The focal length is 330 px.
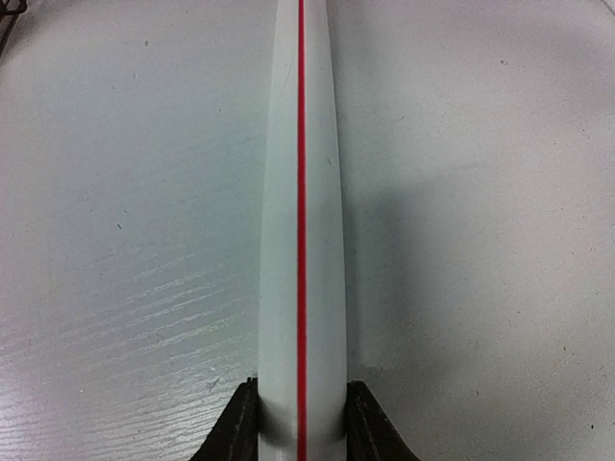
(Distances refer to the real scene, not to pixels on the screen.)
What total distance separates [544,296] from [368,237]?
2.90 inches

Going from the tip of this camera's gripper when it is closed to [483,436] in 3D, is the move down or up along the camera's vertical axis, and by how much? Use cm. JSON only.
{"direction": "down", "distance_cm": 1.8}

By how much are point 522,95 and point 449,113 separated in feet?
0.172

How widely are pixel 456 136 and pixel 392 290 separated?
7.1 cm

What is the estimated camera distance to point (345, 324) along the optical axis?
100mm

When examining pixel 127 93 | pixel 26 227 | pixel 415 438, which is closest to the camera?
pixel 415 438

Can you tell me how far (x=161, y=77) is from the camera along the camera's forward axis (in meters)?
0.135

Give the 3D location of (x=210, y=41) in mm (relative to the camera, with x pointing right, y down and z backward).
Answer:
(-45, -94, -143)

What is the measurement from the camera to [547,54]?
0.147 m

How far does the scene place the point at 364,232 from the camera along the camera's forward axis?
110 millimetres

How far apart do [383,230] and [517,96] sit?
0.108 meters

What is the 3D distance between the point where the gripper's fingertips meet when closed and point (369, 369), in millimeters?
21

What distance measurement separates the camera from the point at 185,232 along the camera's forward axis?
0.110 m

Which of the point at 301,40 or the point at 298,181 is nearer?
the point at 298,181

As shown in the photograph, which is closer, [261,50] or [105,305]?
[105,305]

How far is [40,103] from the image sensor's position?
136 millimetres

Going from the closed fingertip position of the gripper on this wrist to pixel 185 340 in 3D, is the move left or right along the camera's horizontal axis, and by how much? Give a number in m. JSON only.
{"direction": "left", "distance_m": 0.039}

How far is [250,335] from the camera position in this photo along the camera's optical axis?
9.9cm

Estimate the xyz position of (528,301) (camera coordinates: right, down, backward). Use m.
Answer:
(0.084, 0.026, -0.100)

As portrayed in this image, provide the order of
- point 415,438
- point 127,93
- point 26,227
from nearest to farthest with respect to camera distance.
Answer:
point 415,438 → point 26,227 → point 127,93

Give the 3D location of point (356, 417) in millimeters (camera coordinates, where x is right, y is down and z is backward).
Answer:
(14, 47, -74)

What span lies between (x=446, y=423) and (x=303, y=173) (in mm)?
96

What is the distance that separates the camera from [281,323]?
0.094 m

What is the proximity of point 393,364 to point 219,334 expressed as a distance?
0.182ft

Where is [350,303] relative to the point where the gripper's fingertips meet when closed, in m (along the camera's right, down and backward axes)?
(0.013, -0.028, -0.008)

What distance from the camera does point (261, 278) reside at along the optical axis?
0.335 feet

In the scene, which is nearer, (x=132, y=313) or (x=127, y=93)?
(x=132, y=313)
